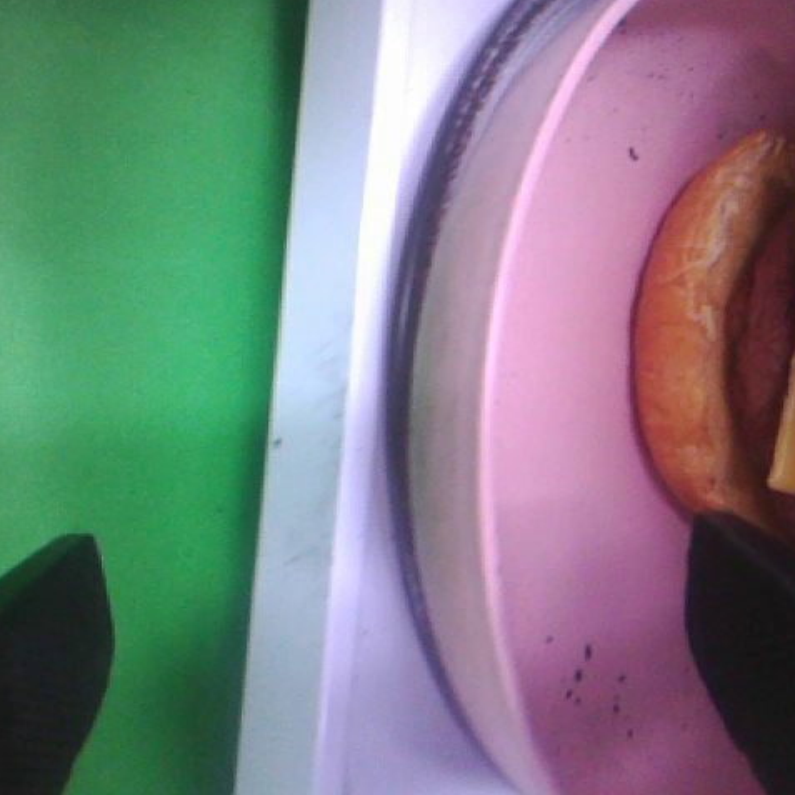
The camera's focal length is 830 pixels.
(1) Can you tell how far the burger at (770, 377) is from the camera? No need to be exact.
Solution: 184 mm
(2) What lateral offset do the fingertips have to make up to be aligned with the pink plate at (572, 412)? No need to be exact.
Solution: 44 mm right
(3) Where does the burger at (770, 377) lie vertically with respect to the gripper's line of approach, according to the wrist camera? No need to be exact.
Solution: 4 mm up
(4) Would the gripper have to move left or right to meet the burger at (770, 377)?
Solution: right
